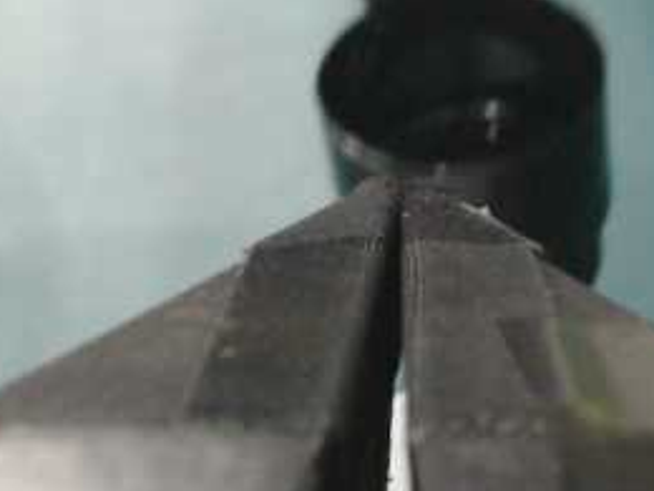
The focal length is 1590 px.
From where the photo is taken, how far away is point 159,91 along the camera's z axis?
0.57 meters

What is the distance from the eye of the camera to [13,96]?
586 millimetres

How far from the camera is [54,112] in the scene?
576mm

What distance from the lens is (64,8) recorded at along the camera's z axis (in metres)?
0.62

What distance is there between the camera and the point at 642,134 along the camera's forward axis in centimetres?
51.3

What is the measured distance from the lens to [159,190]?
535 millimetres

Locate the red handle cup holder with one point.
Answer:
[469, 127]

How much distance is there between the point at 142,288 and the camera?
50.4cm

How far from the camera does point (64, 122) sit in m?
0.57
